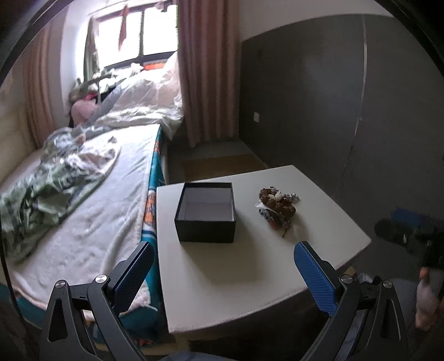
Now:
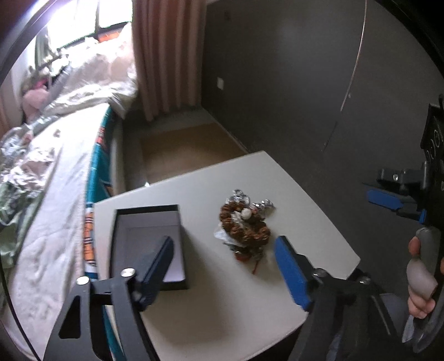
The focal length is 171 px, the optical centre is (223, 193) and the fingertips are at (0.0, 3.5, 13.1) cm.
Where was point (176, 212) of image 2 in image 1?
[229, 189]
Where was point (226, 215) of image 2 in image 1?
[264, 193]
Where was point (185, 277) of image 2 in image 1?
[234, 220]
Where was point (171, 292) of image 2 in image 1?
[217, 245]
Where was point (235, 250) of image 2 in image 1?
[269, 216]
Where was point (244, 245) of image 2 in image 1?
[276, 212]
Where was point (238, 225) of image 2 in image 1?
[272, 199]
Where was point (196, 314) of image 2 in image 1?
[236, 261]
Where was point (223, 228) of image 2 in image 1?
[262, 202]
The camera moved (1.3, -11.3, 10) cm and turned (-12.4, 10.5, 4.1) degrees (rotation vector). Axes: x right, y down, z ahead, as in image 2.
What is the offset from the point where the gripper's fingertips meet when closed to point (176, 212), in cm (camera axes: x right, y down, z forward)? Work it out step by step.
Match in image 1: (229, 189)
Lens distortion: small
With the camera's turn undone = (229, 189) rotated by (12.4, -10.5, -4.1) degrees = (195, 152)
Parallax in y = 152 - 212 = -60 px
Pixels from centre = 152 - 193 = -41 px
Depth = (focal length * move down - pixels from centre * move ahead) / parallax = (171 * (-11.3) - (-41) * 10) / (-60) = (-1932.3 - (-410)) / (-60) = -1522.3 / (-60) = 25.4 cm
Right of the camera ~ -7.2 cm
Down from the camera ~ 2.9 cm
From the fingertips = (right, down, depth) - fingertips = (-7.2, 2.9, 25.4) - (0.0, 3.5, 13.1) = (-7.2, -0.6, 12.3) cm
If I closed now, would that point be between the fingertips? no
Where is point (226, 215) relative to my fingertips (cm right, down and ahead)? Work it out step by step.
Match in image 1: (264, 193)
Lens distortion: small
With the camera's turn undone = (264, 193) rotated by (12.4, -10.5, -4.1) degrees = (231, 154)
Parallax in y = 154 - 215 = -61 px
Pixels from centre = 154 - 193 = -39 px
Depth = (focal length * move down - pixels from centre * move ahead) / parallax = (171 * (-11.3) - (-39) * 10) / (-61) = (-1932.3 - (-390)) / (-61) = -1542.3 / (-61) = 25.3 cm
Right of the camera ~ 0.5 cm
Down from the camera ~ 3.4 cm
From the fingertips = (right, down, depth) - fingertips = (0.5, 3.4, 25.3) - (0.0, 3.5, 13.1) = (0.5, -0.1, 12.2) cm
If I closed now, would that point be between the fingertips? no
